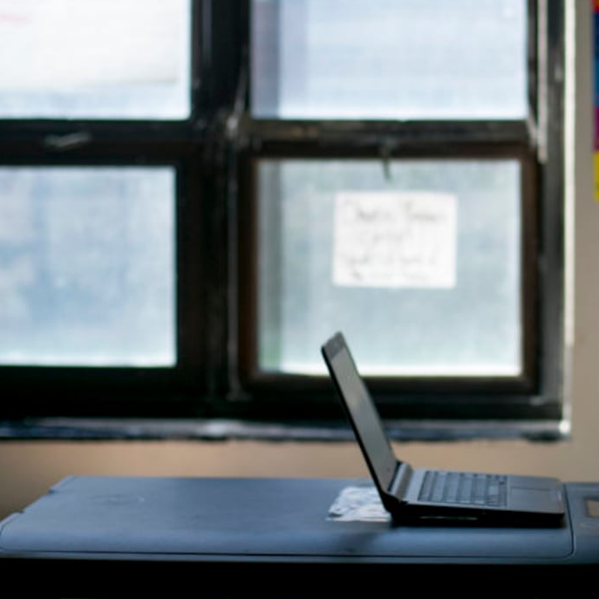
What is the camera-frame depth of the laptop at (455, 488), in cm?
168.5
